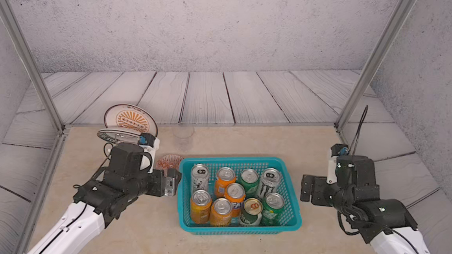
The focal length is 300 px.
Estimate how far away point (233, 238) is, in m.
0.913
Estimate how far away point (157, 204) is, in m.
1.002
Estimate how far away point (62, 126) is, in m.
1.264
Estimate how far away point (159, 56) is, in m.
1.029
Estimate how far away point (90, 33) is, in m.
0.969
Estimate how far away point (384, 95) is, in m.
1.012
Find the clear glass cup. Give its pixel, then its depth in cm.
(185, 133), 112.6 cm
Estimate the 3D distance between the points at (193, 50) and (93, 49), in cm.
34.3
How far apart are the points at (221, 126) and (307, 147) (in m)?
0.348
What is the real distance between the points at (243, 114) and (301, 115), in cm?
24.5
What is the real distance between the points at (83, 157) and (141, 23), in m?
0.534
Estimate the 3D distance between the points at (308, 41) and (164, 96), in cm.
54.1
